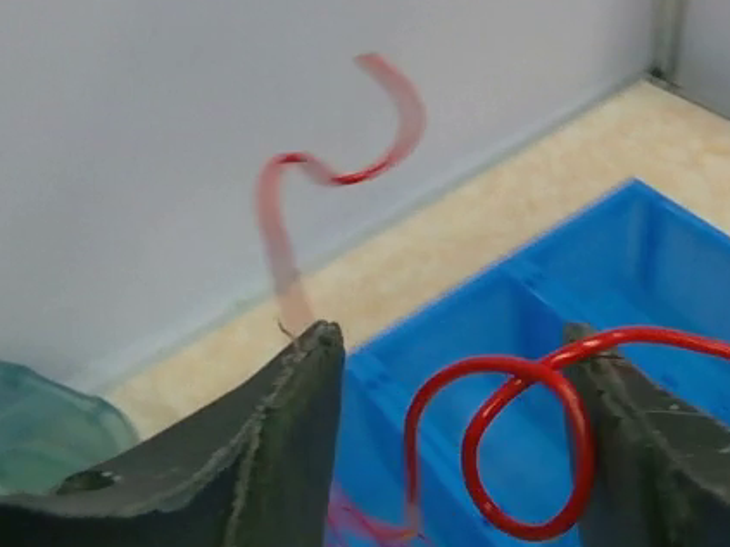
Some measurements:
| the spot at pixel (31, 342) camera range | 28 inches |
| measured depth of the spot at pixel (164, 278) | 30 inches |
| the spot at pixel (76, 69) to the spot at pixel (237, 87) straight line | 5 inches |
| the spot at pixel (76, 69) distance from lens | 24 inches |
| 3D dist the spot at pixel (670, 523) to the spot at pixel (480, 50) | 32 inches |
